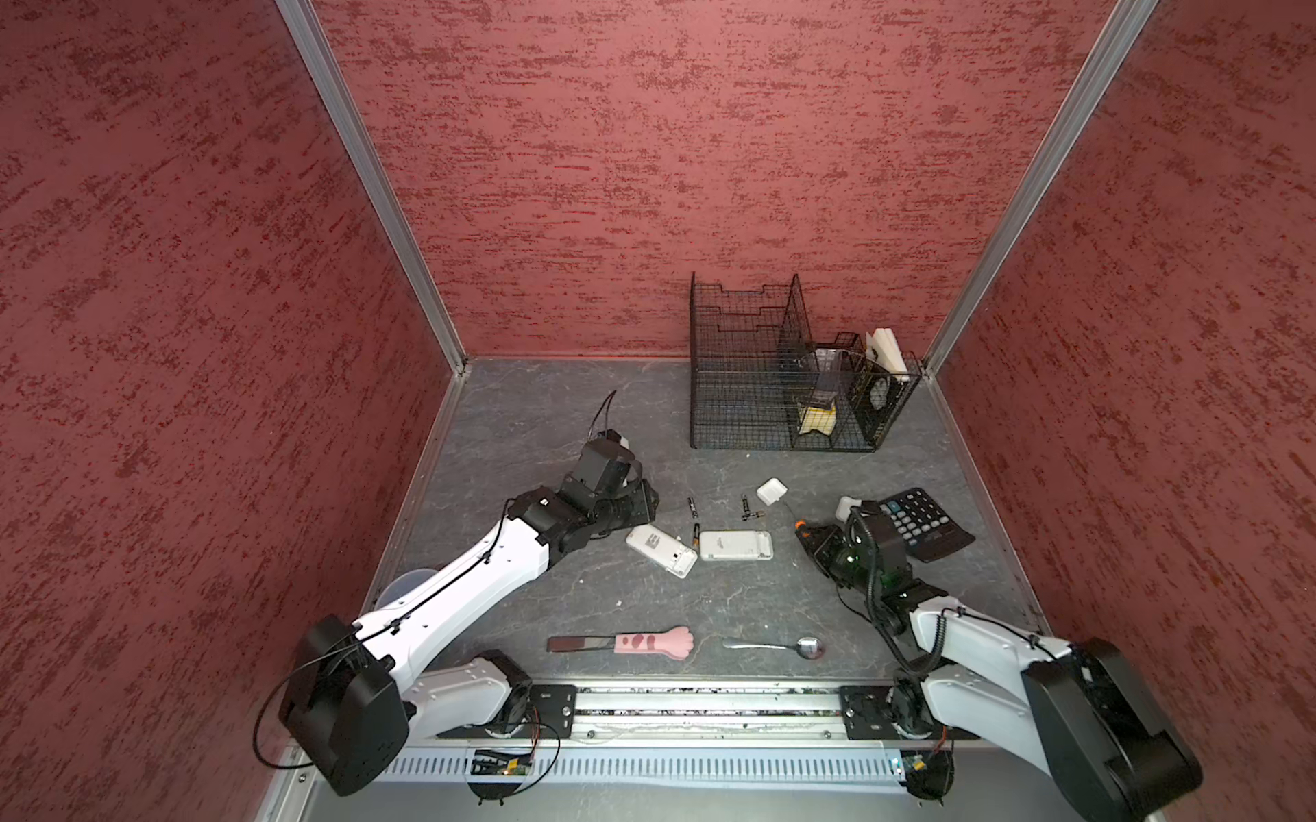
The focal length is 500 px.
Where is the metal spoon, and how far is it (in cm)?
(811, 648), 79.4 cm
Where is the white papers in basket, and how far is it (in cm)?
(881, 346), 99.8 cm
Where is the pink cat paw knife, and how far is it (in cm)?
(677, 643), 79.6 cm
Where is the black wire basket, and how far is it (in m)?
(759, 380), 1.205 m
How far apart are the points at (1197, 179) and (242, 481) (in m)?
1.303
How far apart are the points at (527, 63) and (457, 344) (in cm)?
67.2
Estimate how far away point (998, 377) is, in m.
1.032
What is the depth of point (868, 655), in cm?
81.3
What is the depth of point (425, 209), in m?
0.972
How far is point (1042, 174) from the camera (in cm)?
89.1
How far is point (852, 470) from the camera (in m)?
1.048
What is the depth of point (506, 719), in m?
0.659
